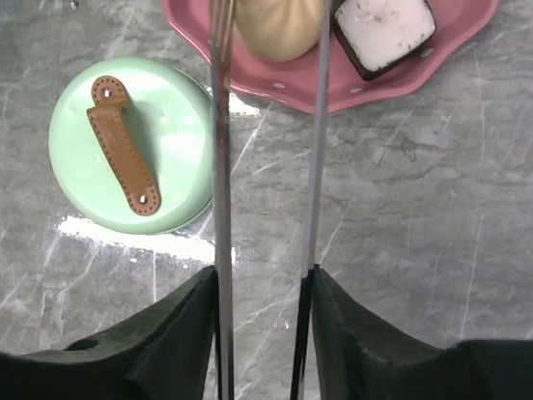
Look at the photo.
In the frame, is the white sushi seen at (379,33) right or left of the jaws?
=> right
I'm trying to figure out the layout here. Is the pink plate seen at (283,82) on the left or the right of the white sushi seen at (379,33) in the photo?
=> left
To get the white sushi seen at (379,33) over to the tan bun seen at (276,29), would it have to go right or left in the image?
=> left
